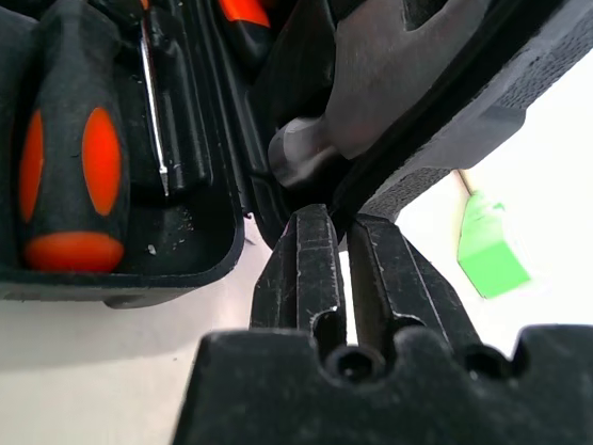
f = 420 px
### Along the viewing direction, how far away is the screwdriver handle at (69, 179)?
About 4.2in.

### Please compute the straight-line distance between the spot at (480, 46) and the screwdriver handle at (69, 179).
About 3.9in.

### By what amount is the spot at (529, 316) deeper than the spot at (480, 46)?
About 12.4in.

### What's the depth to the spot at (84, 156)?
About 4.3in.

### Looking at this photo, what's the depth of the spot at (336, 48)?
About 4.3in.

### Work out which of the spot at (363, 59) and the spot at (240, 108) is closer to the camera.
The spot at (363, 59).

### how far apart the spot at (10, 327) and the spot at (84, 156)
About 1.7in.

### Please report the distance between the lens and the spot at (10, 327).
About 4.0in.

